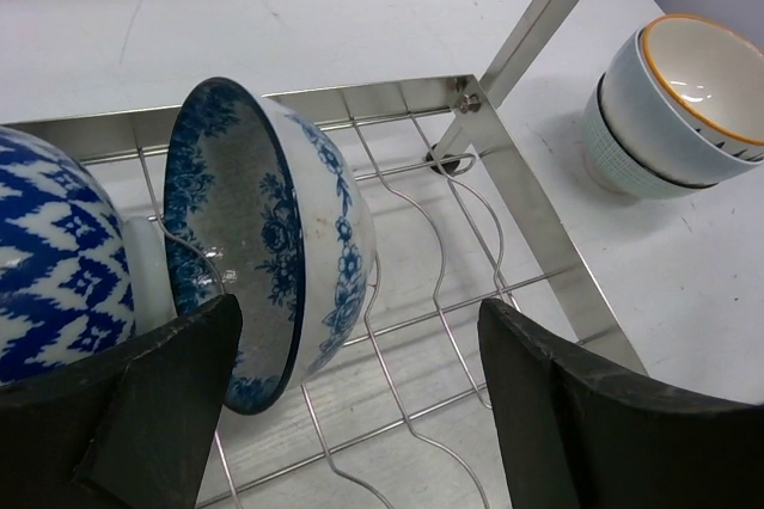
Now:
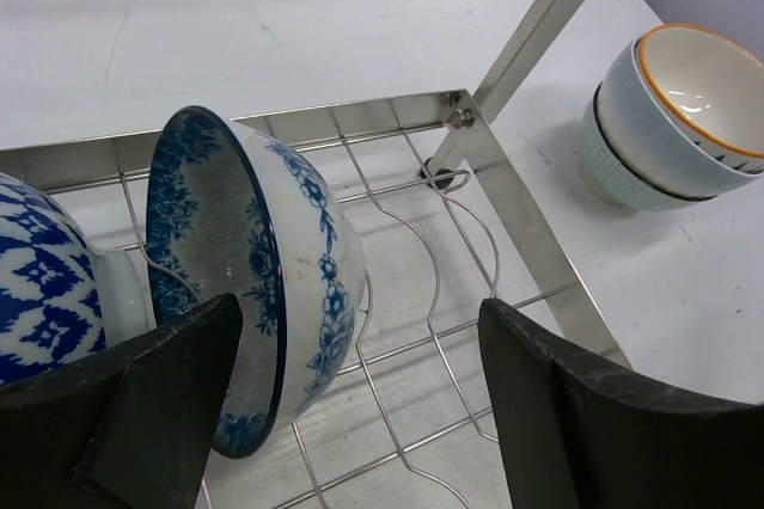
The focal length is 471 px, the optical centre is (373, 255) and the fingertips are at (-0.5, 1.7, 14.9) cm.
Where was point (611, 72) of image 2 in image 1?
[615, 60]
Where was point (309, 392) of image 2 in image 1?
[323, 350]
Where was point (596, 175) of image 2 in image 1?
[598, 162]
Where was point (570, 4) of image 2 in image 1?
out of view
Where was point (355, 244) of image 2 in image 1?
[367, 215]
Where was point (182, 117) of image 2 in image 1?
[204, 89]
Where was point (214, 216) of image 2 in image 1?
[229, 191]
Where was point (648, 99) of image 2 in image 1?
[651, 87]
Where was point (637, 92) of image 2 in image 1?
[641, 80]
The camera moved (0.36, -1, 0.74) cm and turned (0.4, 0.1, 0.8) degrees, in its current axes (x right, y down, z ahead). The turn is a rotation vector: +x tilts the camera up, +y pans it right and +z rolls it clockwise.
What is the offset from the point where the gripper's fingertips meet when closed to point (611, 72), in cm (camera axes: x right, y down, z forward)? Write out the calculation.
Match in image 1: (615, 60)
Lens distortion: small
Without the rotation = (615, 60) rotated by (-0.4, -0.1, -0.8) degrees = (611, 61)
Parallax in y = 61 − 72 = -11 px
Pixels from centre = 61 − 255 = -194 px
Depth = (focal length × move down − pixels from centre × move ahead) / parallax = (471 × (-1) − (-194) × 0.74) / (-11) = (-471 − (-143.56)) / (-11) = -327.44 / (-11) = 29.8 cm
Right of the camera ≈ 15.3 cm
Down from the camera ≈ -11.7 cm
From the fingertips = (right, down, depth) − fingertips = (15.3, -11.7, 29.8) − (-0.5, 1.7, 14.9) = (15.8, -13.4, 14.9) cm
Would the fingertips close on that exact spot? no
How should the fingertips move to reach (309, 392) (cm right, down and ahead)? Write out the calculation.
Match in image 1: (323, 350)
Lens distortion: small
Without the rotation = (323, 350) rotated by (-0.4, -0.1, -0.8) degrees = (323, 354)
Parallax in y = 354 − 392 = -38 px
Pixels from centre = 354 − 255 = 99 px
Depth = (focal length × move down − pixels from centre × move ahead) / parallax = (471 × (-1) − 99 × 0.74) / (-38) = (-471 − 73.26) / (-38) = -544.26 / (-38) = 14.3 cm
Right of the camera = (x − centre x) × depth / focal length = (309 − 373) × 14.3 / 471 = -1.9 cm
Down from the camera = (y − centre y) × depth / focal length = (392 − 255) × 14.3 / 471 = 4.2 cm
From the fingertips = (right, down, depth) − fingertips = (-1.9, 4.2, 14.3) − (-0.5, 1.7, 14.9) = (-1.4, 2.5, -0.6) cm
Would the fingertips close on that exact spot? maybe
